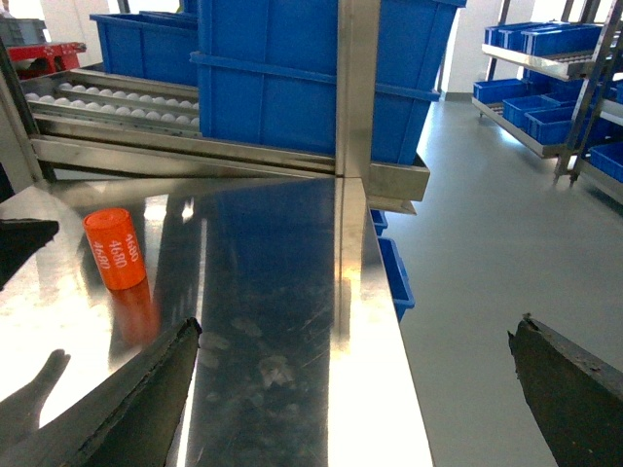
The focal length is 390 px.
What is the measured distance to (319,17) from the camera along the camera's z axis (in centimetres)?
69.0

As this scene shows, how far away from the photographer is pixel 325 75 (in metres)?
0.73

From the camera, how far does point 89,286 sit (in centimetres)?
45.3

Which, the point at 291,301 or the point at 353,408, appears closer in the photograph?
the point at 353,408

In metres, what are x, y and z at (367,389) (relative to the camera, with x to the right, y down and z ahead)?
(0.043, 0.127, 0.332)

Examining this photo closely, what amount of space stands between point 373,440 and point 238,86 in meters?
0.68

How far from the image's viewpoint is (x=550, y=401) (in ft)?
0.27

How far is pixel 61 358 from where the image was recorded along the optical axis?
0.36 m

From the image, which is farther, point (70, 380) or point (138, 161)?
point (138, 161)

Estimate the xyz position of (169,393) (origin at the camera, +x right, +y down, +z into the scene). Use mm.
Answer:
(-33, 35, 88)

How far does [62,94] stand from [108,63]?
187mm

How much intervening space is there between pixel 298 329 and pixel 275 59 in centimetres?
55.1

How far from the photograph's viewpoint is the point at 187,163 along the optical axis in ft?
2.48

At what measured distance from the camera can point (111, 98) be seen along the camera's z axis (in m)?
1.03

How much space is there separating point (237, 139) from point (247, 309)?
49.5 centimetres

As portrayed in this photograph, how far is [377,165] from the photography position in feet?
2.61

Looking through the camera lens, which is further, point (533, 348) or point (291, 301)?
point (291, 301)

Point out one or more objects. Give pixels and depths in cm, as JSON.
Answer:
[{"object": "roller rack", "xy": [118, 101], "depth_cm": 102.9}, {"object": "capacitor", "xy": [116, 248], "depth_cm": 42.1}]
